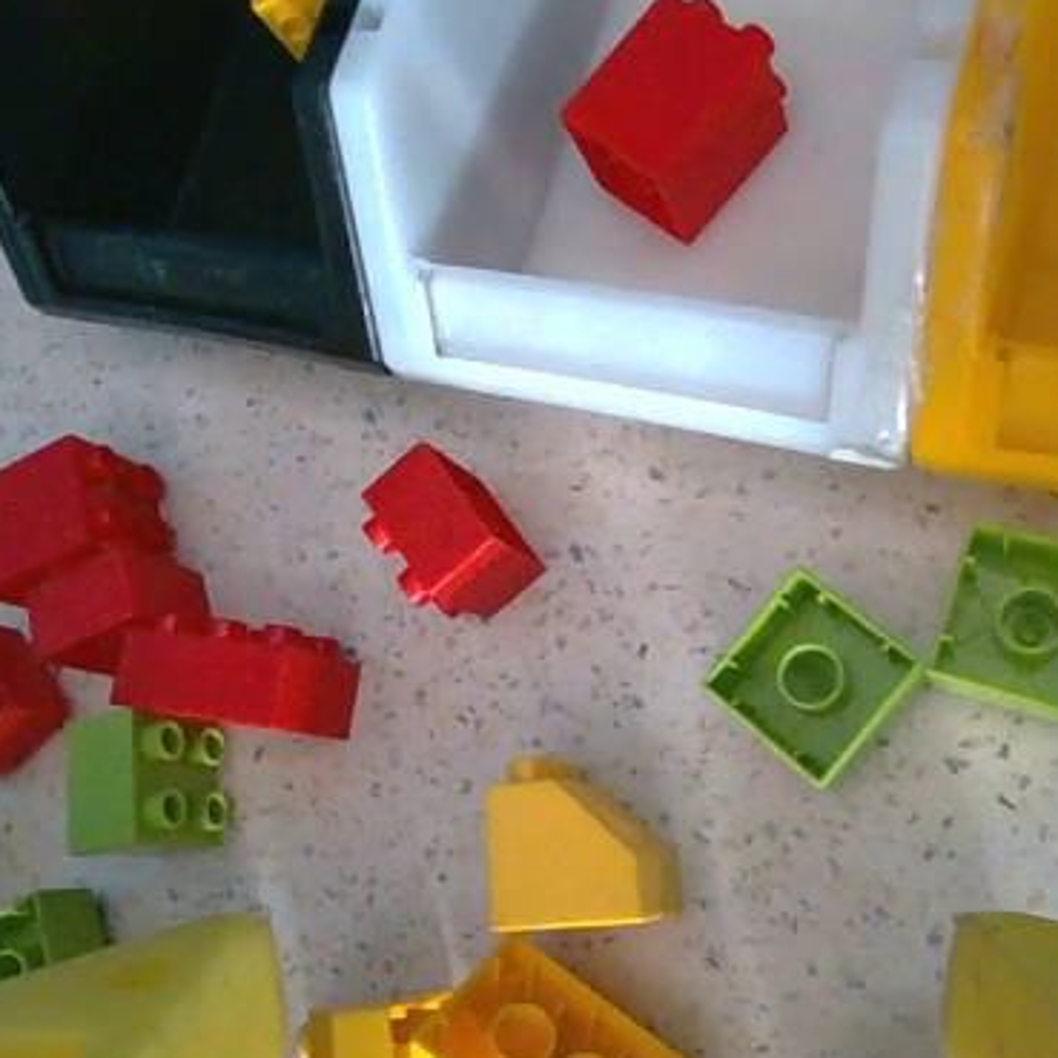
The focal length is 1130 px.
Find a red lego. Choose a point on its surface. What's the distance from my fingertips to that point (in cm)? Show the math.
Where the fingertips would meet: pixel (611, 973), depth: about 9.3 cm
Red lego: pixel (678, 116), depth: about 24.7 cm
Forward = object depth - fingertip depth = 24.7 - 9.3 = 15.4 cm
Right of the fingertips: about 1.7 cm
Down from the fingertips: about -13.2 cm
Straight-line distance = sqrt(forward^2 + right^2 + down^2) = sqrt(15.4^2 + 1.7^2 + (-13.2)^2) = 20.4 cm
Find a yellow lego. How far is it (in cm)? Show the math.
Location: (574, 861)
Opposite edges: (487, 846), (662, 837)
Span in the image = sqrt((662 - 487)^2 + (846 - 837)^2) = 175 px
Real span: about 3.7 cm
Distance = focal length * real span / span in the image = 1130 * 3.7 / 175 = 23.9 cm
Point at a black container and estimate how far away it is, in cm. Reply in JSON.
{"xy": [147, 144], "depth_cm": 32.1}
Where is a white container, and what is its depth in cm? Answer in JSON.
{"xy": [517, 285], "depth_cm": 23.7}
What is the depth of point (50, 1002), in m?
0.074
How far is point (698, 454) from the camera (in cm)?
26.5
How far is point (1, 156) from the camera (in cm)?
28.1
